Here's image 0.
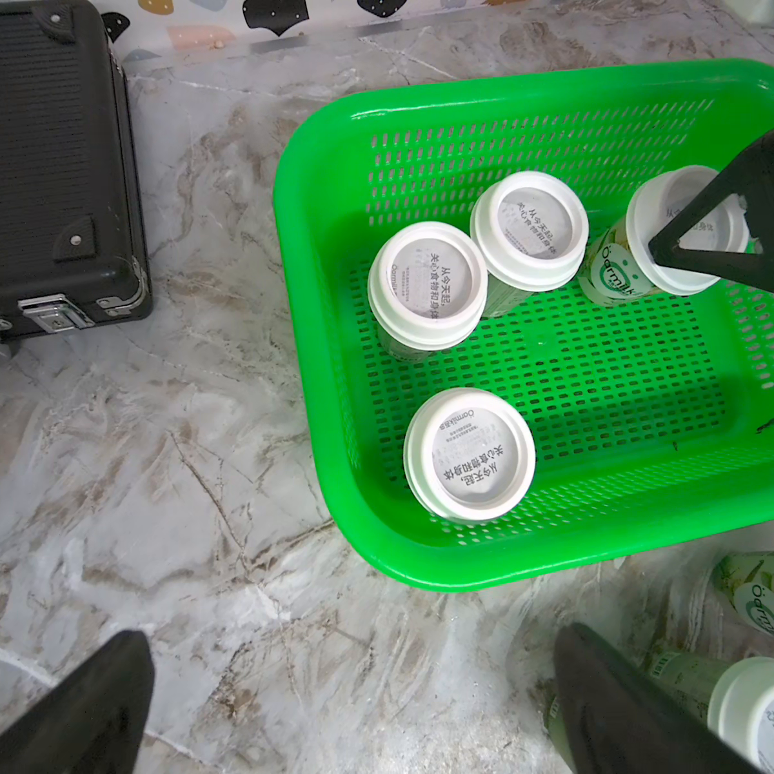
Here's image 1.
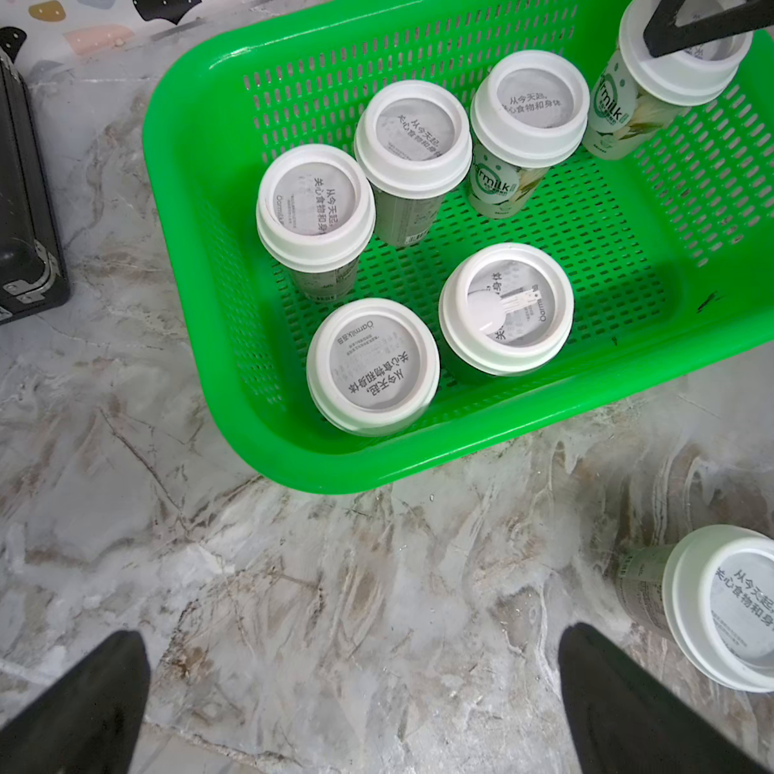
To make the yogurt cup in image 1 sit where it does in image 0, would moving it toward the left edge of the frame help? no
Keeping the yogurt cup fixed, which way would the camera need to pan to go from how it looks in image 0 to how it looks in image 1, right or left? right
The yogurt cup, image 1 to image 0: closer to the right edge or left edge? right edge
